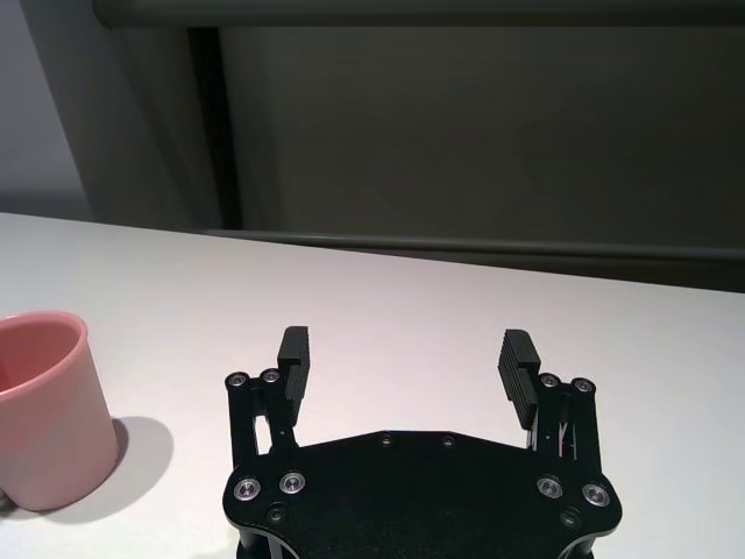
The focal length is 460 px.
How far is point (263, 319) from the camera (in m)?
0.378
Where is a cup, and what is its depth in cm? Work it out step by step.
Location: (58, 439)
Opposite edges: (58, 312), (58, 507)
Span in the image = 507 - 312 = 195 px
Physical span ≈ 9.9 cm
Depth = focal length × physical span / span in the image = 460 × 9.9 / 195 = 23.4 cm
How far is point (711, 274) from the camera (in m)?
0.894
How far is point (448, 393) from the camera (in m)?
0.305
